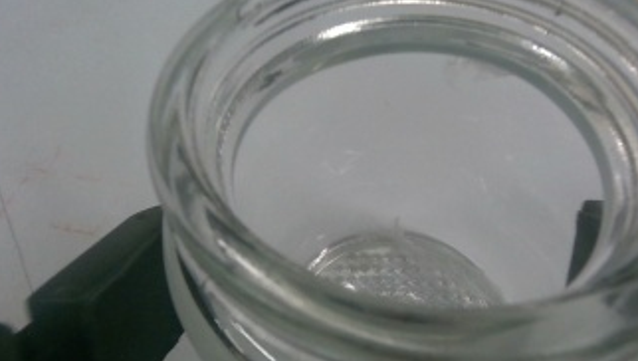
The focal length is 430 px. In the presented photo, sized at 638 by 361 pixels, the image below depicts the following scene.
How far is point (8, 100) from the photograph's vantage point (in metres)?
0.210

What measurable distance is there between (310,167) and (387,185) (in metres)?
0.031

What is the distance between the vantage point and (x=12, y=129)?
7.79 inches

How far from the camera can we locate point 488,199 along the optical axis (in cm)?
15.7

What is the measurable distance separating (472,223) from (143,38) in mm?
188

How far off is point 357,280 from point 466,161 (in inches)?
2.90

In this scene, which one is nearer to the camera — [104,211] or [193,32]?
[104,211]

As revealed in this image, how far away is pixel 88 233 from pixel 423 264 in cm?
12.0

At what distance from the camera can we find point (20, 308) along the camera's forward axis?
147 mm

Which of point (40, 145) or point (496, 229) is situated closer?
point (496, 229)

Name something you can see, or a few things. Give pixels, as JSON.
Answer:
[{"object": "clear glass jar", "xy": [446, 185]}]

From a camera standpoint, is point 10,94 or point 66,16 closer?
point 10,94

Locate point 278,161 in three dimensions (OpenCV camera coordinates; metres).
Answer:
(-0.016, -0.007, 0.172)

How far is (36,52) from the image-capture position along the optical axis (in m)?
0.230

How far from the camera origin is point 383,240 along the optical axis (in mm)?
142

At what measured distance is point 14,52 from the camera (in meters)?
0.232

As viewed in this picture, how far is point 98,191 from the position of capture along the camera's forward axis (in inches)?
6.84

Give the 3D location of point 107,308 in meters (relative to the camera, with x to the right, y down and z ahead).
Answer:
(-0.030, 0.018, 0.063)
